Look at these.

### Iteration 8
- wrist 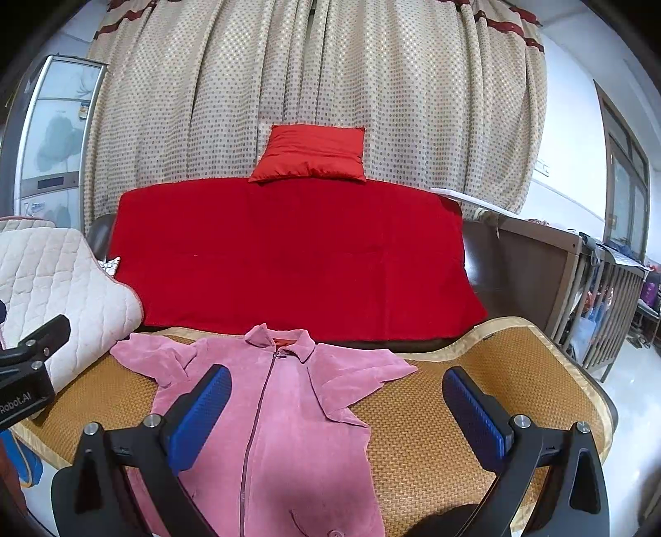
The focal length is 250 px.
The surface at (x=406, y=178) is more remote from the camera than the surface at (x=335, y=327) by 44cm.

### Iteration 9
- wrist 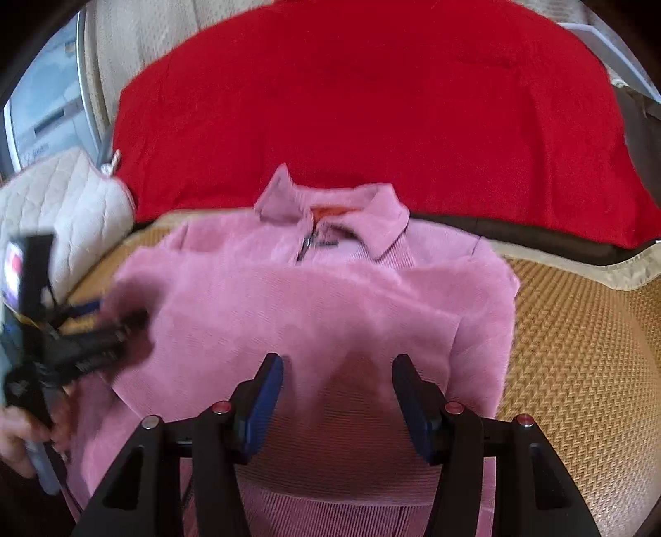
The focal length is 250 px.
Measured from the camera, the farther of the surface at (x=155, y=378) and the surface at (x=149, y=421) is the surface at (x=155, y=378).

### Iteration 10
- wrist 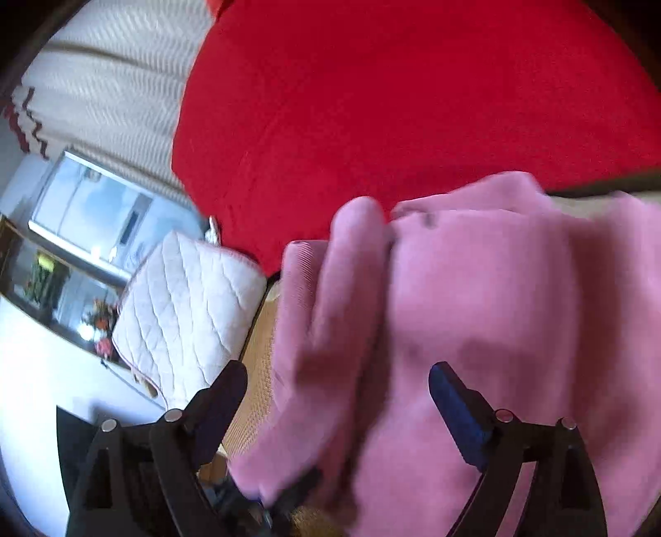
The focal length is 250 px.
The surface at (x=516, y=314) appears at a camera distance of 11cm.
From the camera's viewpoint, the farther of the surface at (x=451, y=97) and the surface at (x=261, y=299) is the surface at (x=261, y=299).
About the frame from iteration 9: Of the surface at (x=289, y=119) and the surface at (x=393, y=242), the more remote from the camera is the surface at (x=289, y=119).
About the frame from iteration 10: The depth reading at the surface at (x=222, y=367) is 50cm.
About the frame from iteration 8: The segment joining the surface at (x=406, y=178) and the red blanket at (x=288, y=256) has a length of 78cm.
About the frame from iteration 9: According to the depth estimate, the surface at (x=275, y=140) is 33cm from the camera.
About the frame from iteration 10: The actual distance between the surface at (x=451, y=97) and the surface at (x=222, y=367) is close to 61cm.
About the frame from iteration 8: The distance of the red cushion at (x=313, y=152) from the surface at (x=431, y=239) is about 53cm.
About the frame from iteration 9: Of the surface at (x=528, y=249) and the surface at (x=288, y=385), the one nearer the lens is the surface at (x=288, y=385).
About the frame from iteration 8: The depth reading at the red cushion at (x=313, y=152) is 85cm.
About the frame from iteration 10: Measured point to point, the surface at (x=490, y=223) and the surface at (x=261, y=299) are 52cm apart.
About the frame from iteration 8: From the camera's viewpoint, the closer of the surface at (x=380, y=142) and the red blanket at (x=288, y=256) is the red blanket at (x=288, y=256).
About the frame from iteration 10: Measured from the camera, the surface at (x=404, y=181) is 27cm away.
